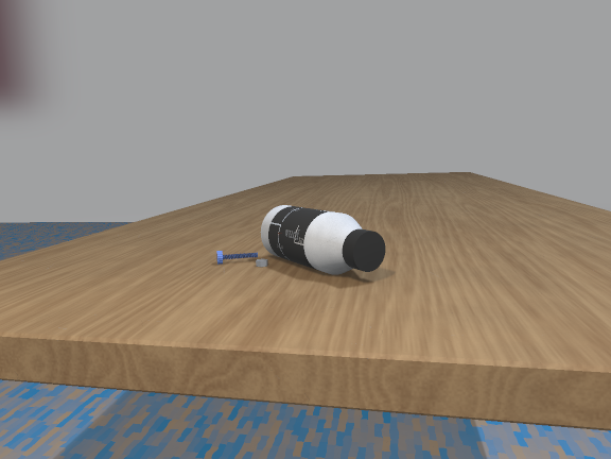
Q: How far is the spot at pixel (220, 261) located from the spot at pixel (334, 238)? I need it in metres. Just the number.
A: 0.12
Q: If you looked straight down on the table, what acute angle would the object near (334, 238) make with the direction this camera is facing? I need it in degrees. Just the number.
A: 33
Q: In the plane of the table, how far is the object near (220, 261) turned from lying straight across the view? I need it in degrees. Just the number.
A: 14
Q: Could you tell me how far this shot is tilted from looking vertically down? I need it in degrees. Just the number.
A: 81
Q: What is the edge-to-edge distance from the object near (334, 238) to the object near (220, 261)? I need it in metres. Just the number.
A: 0.01
